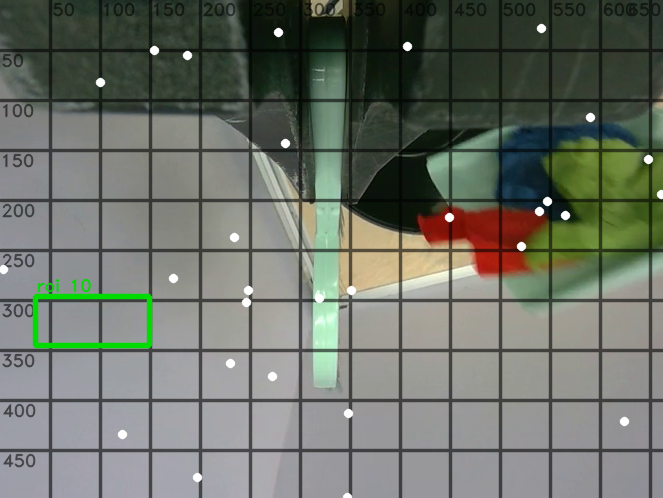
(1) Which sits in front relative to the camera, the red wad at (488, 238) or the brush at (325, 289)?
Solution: The brush.
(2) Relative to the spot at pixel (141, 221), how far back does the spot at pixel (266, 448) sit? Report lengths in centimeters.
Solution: 11.0 cm.
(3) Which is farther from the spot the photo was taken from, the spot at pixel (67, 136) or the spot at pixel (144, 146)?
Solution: The spot at pixel (144, 146).
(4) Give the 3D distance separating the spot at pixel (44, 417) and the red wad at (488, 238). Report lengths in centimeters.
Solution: 28.5 cm.
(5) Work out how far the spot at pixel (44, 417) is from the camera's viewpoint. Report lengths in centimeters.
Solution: 24.8 cm.
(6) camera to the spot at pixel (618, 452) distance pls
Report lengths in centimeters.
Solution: 38.9 cm.
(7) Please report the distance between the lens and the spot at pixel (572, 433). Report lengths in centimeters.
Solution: 41.9 cm.
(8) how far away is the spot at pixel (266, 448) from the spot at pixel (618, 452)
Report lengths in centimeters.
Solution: 37.1 cm.
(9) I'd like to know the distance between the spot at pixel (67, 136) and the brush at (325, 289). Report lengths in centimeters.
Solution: 28.9 cm.
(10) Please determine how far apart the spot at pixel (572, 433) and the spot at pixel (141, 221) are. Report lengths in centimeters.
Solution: 48.3 cm.
